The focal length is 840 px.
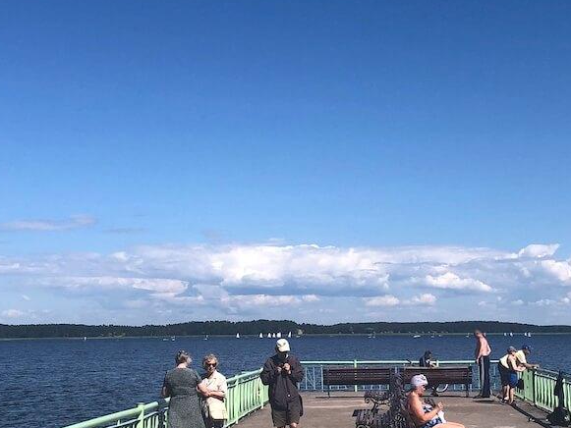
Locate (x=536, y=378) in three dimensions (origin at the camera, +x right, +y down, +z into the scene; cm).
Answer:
(616, 407, 1995)

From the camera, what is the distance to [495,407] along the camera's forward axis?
62.9 ft

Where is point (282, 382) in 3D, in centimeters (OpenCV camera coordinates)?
(-3, 246, 1206)

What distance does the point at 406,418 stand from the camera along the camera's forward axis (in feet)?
38.2

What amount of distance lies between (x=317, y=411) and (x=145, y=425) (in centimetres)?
891

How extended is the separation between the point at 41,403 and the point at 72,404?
121 inches

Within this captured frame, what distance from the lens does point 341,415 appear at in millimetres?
18779

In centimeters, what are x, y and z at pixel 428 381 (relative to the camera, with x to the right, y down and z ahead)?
(350, 411, 1998)

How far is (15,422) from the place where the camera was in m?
38.4

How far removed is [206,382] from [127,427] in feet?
5.66

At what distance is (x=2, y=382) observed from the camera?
69.6 metres

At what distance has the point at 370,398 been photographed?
17.0m

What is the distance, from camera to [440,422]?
451 inches

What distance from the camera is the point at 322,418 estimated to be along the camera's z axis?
1819 centimetres

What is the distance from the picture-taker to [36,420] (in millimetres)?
38145
